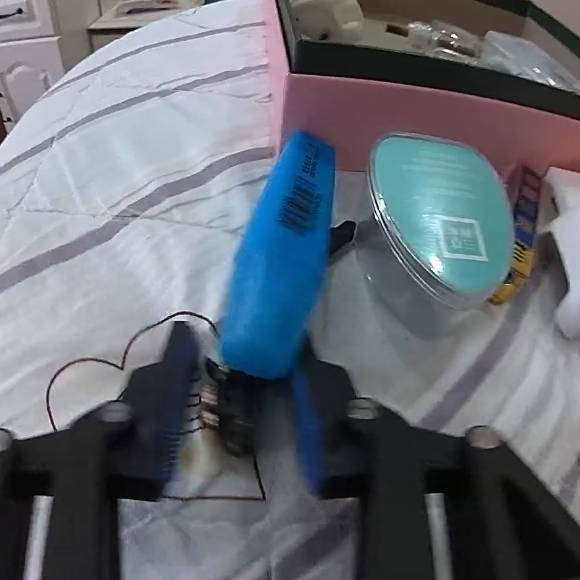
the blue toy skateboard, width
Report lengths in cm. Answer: I'd say 2.5 cm.
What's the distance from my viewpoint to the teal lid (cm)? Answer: It's 11.1 cm away.
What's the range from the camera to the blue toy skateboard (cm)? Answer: 10.8 cm, roughly.
